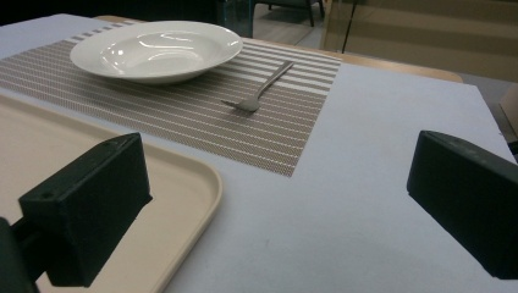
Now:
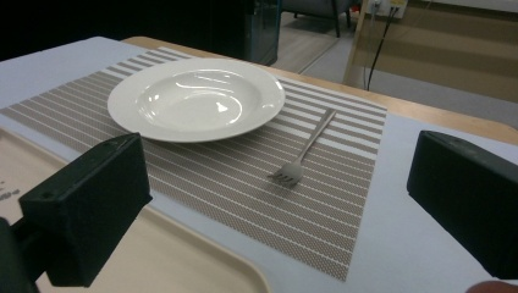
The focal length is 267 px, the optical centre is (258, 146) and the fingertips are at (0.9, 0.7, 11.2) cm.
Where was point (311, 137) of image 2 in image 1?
[267, 81]
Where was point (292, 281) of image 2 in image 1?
[244, 178]
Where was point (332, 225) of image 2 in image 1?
[283, 140]
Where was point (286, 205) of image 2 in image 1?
[241, 129]
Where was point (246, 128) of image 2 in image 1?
[203, 69]
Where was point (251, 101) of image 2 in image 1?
[210, 54]
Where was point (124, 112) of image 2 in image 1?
[86, 61]
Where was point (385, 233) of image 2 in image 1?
[330, 144]
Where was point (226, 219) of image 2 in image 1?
[186, 140]
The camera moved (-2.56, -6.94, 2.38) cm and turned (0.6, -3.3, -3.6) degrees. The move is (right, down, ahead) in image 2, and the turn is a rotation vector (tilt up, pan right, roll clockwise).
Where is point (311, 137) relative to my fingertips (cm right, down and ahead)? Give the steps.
Match in image 1: (267, 81)
Lens distortion: small
Without the rotation = (267, 81) rotated by (-0.6, 3.3, 3.6) degrees = (286, 85)
Disparity in y = 85 - 137 = -52 px
Pixels from centre = 85 - 146 = -61 px
Depth = (focal length × move down - pixels from centre × move ahead) / disparity = (267 × (-6.94) - (-61) × 2.38) / (-52) = (-1852.98 - (-145.18)) / (-52) = -1707.8 / (-52) = 32.8 cm
Right of the camera = (x - centre x) × depth / focal length = (311 - 258) × 32.8 / 267 = 6.5 cm
Down from the camera = (y - centre y) × depth / focal length = (137 - 146) × 32.8 / 267 = -1.1 cm
Offset = (right, down, depth) - fingertips = (6.5, -1.1, 32.8) - (0.9, 0.7, 11.2) = (5.6, -1.8, 21.6) cm
Would closing now pinch that exact spot? no
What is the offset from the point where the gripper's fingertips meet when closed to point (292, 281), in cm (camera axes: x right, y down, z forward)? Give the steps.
Match in image 1: (244, 178)
Lens distortion: small
Without the rotation = (244, 178) rotated by (-0.6, 3.3, 3.6) degrees = (257, 180)
Disparity in y = 180 - 281 = -101 px
Pixels from centre = 180 - 146 = 34 px
Depth = (focal length × move down - pixels from centre × move ahead) / disparity = (267 × (-6.94) - 34 × 2.38) / (-101) = (-1852.98 - 80.92) / (-101) = -1933.9 / (-101) = 19.1 cm
Right of the camera ≈ 2.5 cm
Down from the camera ≈ 9.8 cm
Offset = (right, down, depth) - fingertips = (2.5, 9.8, 19.1) - (0.9, 0.7, 11.2) = (1.6, 9.1, 7.9) cm
Would closing now pinch that exact spot? no
